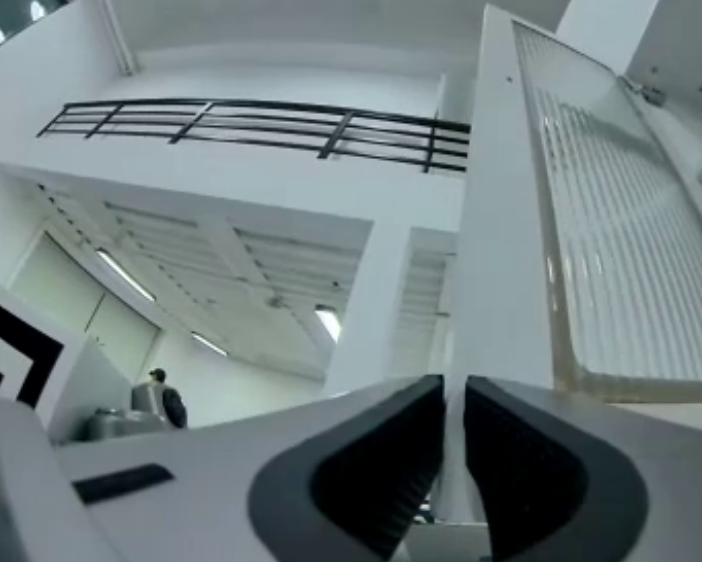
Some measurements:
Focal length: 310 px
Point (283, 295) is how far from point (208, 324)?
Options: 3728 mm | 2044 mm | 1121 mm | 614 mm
2044 mm
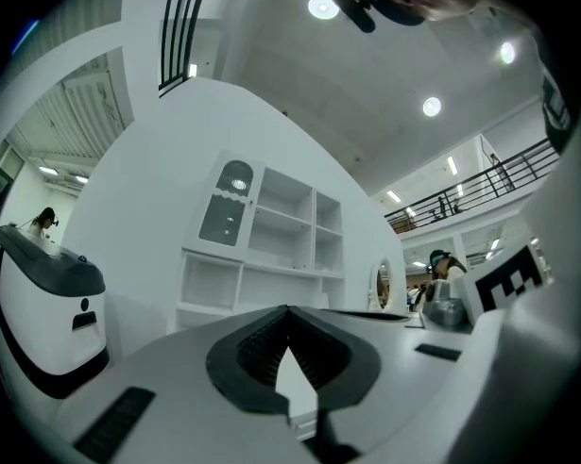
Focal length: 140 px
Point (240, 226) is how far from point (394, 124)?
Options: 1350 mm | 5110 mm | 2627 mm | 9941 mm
5110 mm
